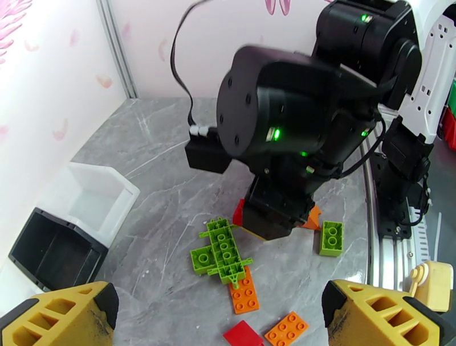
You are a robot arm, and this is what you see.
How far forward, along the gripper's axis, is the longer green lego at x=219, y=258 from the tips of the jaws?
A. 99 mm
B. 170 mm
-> B.
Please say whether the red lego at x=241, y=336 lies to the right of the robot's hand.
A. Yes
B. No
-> A.
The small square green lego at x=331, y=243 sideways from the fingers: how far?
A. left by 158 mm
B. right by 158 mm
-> B.
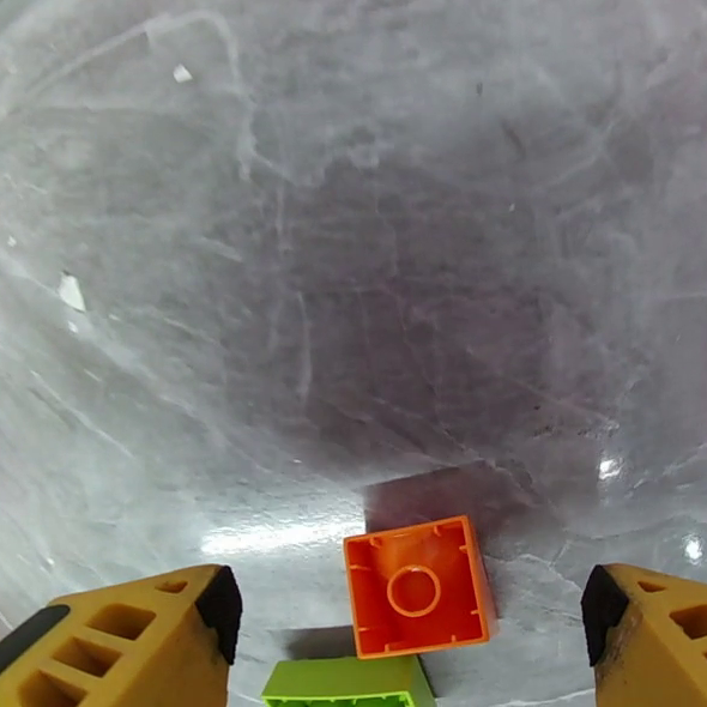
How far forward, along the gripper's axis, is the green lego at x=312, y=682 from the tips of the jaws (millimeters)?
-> 6 mm
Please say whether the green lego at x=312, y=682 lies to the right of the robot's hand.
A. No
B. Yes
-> A.
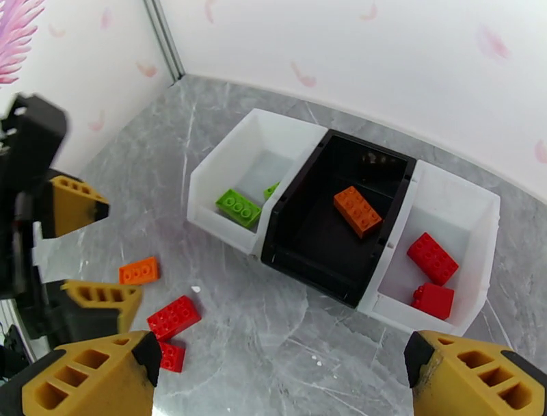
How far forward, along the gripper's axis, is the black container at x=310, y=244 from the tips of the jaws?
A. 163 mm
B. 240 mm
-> B.
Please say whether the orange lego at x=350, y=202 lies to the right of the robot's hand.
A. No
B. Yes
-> B.
